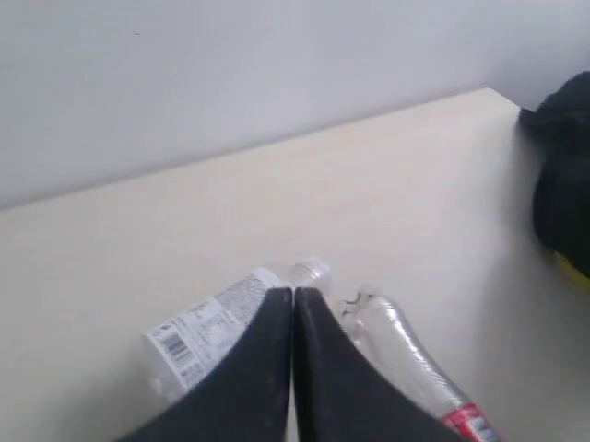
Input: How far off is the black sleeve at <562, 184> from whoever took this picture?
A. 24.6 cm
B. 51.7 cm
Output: B
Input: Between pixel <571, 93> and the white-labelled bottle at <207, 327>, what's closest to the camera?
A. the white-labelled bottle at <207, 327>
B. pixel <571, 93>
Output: A
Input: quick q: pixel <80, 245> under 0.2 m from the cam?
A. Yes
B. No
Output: B
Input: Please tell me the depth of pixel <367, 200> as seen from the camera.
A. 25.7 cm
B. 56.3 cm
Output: B
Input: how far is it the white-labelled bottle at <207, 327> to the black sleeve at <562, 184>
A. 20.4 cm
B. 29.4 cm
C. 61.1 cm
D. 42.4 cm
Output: D
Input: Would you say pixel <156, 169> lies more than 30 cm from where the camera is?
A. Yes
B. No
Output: A
